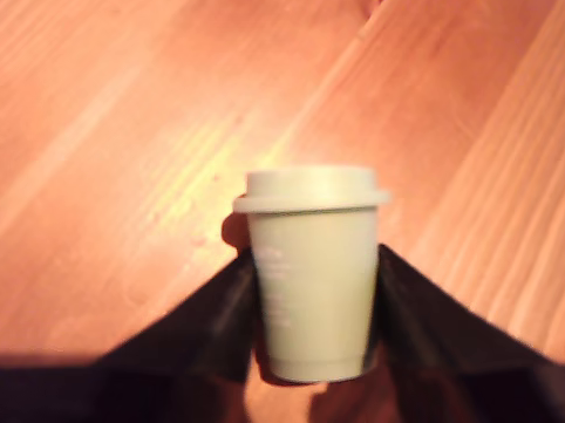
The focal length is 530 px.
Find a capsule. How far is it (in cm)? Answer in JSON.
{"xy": [312, 270], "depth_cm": 10.8}
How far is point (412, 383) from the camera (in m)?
0.10
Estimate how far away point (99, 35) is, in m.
0.15
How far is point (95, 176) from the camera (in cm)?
13.8
